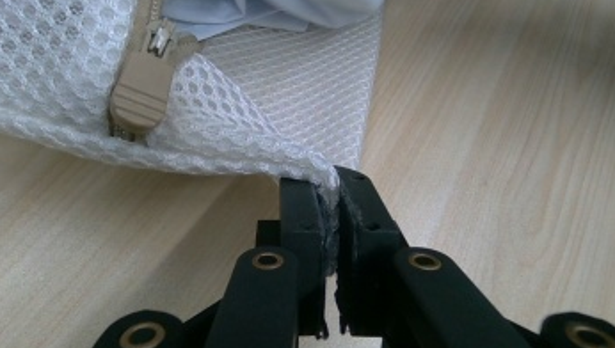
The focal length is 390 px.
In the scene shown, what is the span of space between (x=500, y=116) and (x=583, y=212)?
53 mm

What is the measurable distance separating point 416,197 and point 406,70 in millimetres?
61

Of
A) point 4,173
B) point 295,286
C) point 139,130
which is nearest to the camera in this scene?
point 295,286

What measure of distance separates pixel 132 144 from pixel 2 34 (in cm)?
4.2

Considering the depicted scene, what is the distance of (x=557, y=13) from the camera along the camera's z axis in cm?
22.6

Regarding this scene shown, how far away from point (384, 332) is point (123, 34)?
0.086 m

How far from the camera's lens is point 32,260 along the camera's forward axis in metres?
0.104

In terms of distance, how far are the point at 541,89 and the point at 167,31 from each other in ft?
0.594

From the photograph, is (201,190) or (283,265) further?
(201,190)

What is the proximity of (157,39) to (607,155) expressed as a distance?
0.204 meters

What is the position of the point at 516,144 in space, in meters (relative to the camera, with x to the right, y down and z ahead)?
(0.092, -0.013, 0.175)

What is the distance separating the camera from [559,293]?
0.149 meters

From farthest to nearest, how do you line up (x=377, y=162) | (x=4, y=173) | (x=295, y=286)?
(x=377, y=162), (x=4, y=173), (x=295, y=286)

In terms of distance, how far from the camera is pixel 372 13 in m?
0.165

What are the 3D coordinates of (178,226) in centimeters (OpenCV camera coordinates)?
(-4.1, 1.6, 11.9)

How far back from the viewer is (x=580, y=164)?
0.181 m

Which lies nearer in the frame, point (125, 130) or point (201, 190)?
point (125, 130)

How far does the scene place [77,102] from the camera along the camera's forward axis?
9.6 cm

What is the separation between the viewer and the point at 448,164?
15.9cm

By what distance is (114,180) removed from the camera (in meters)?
0.119

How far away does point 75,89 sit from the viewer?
0.096 metres

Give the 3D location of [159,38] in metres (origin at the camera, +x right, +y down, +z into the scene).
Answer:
(-0.035, -0.032, 0.090)

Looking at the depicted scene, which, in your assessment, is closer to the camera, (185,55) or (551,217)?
(185,55)
